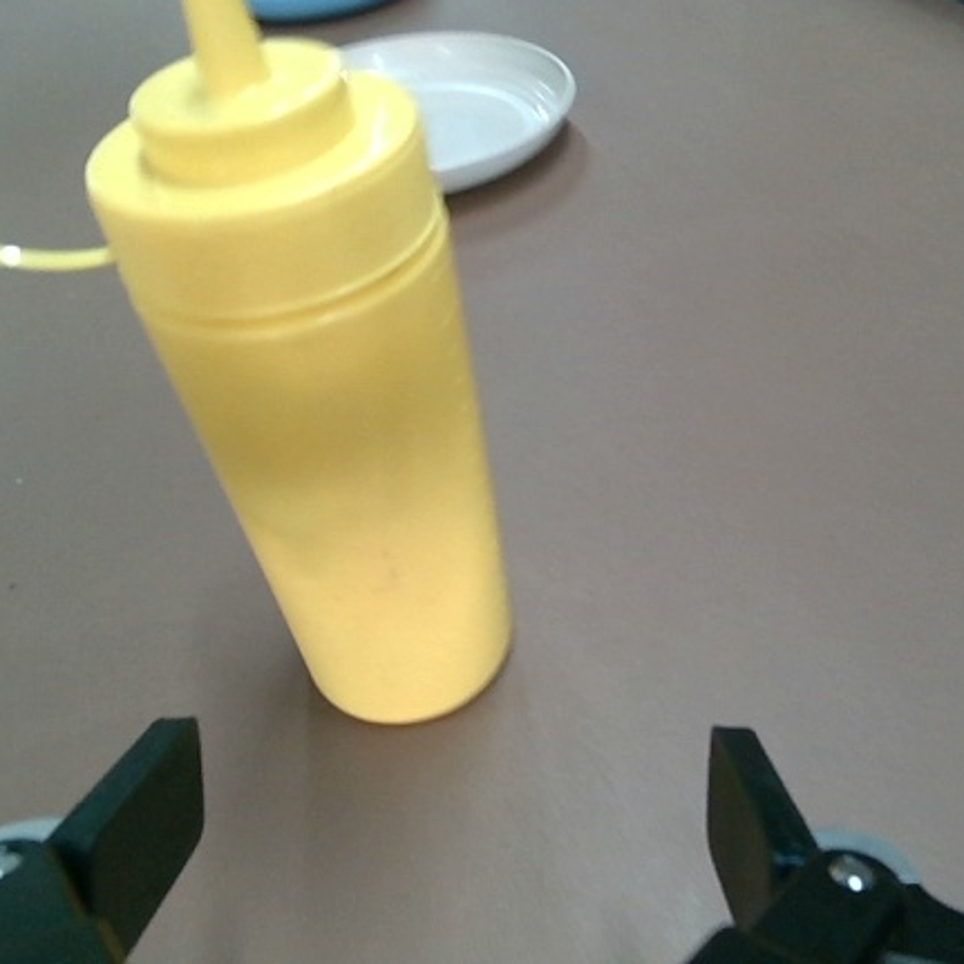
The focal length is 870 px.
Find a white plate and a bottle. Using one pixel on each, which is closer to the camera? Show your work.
White plate: pixel (493, 92), depth ≈ 54.0 cm
Bottle: pixel (262, 193), depth ≈ 13.7 cm
Comparison: 13.7 < 54.0
Closer to the camera: bottle
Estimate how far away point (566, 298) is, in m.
0.385
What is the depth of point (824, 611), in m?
0.259
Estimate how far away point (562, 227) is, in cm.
42.9
